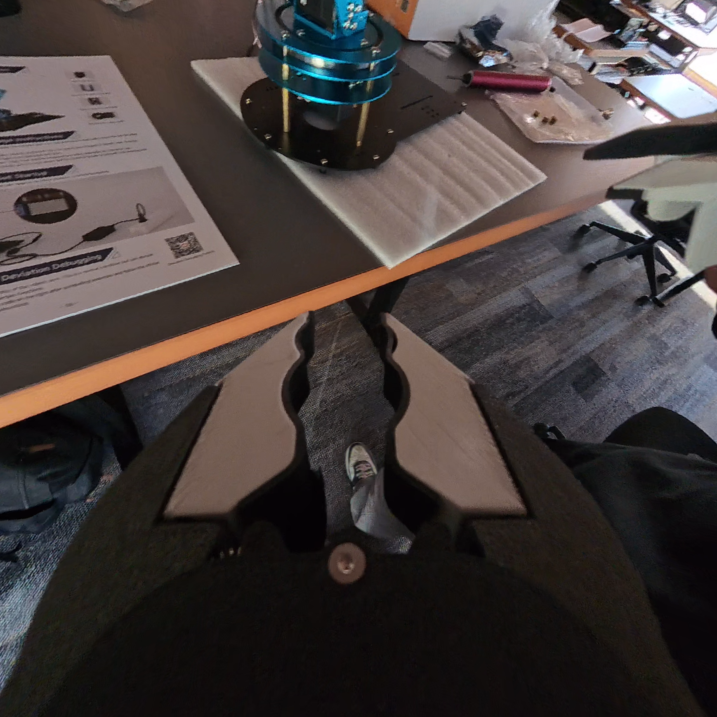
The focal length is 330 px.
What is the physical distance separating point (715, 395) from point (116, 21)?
2878 mm

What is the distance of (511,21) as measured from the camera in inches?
22.32

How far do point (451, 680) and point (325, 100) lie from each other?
1.116 feet

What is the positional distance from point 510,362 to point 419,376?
5.763 feet

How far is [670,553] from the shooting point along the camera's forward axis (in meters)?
0.244

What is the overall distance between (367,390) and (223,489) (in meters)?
1.346

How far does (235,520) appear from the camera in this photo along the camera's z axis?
0.207ft

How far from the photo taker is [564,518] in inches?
2.50

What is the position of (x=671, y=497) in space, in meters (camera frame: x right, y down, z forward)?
(0.252, 0.111, 0.277)

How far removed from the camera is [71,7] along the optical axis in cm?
33.7

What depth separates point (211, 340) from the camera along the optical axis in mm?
227

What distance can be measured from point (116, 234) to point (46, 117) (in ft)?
0.463

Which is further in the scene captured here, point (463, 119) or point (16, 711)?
point (463, 119)

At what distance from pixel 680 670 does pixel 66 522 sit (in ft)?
4.239

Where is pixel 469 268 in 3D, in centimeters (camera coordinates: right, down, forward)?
(64.2, -53.1, 192.2)

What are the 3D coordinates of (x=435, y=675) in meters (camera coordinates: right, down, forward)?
(0.010, 0.039, 0.043)

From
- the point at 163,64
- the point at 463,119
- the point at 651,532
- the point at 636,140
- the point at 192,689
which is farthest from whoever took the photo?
the point at 463,119

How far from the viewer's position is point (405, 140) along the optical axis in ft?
1.196

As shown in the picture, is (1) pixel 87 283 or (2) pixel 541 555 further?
(1) pixel 87 283

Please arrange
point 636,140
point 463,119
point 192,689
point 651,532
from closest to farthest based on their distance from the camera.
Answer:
point 192,689
point 636,140
point 651,532
point 463,119

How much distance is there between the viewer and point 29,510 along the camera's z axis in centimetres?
81.1

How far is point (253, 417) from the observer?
0.083 metres

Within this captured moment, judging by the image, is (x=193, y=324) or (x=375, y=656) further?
(x=193, y=324)
